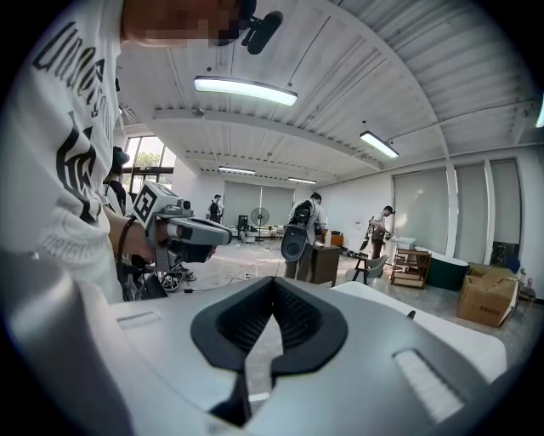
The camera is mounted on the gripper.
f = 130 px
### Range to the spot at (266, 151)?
11.2 feet

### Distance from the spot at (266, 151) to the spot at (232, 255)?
10.1 feet

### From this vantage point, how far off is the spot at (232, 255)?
11.0 feet

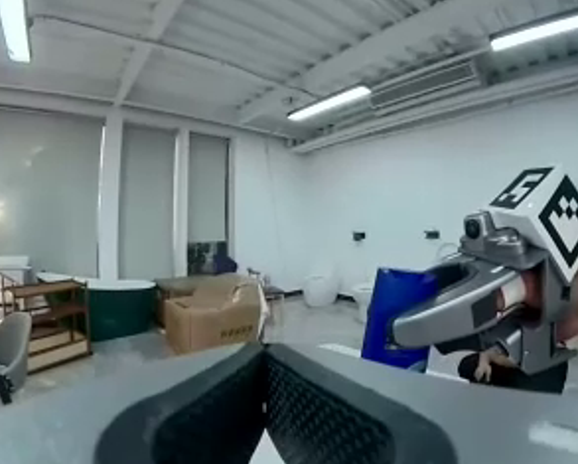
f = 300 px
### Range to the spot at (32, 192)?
9.1 feet

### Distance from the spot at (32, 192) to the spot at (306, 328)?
12.2 feet

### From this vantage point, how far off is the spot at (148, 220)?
12.4 feet

